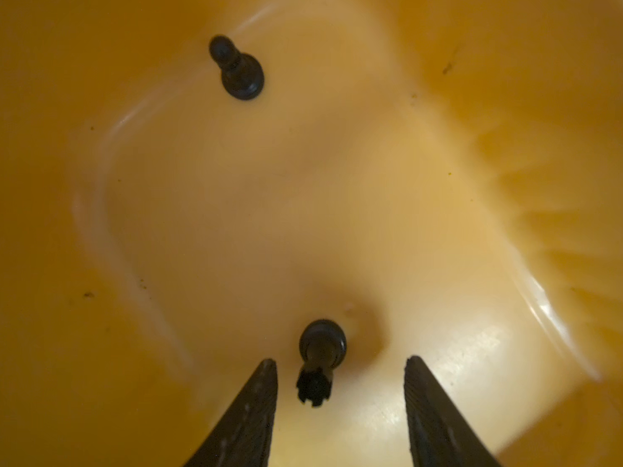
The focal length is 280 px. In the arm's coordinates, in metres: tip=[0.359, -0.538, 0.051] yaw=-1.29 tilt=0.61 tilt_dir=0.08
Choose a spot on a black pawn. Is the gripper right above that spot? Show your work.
Black pawn: pixel (237, 70)
Where the gripper would land: (333, 357)
Error right in the image ≈ -0.039 m
Error up in the image ≈ 0.104 m
Image right, in the arm's axes = (cos(yaw), sin(yaw)) = (cos(-1.29), sin(-1.29)) = (0.277, -0.961)
Image up, in the arm's axes = (-sin(yaw), cos(yaw)) = (0.961, 0.277)
Move = error right * image right + error up * image up = -0.039 * (0.277, -0.961) + 0.104 * (0.961, 0.277) = (0.089, 0.066) m
New position = tip + move = (0.359, -0.538) + (0.089, 0.066) = (0.448, -0.472) m
Distance to move = sqrt(0.089^2 + 0.066^2) = 0.111 m
Lined up (within 0.02 m)? 0.111 >= 0.02, so no
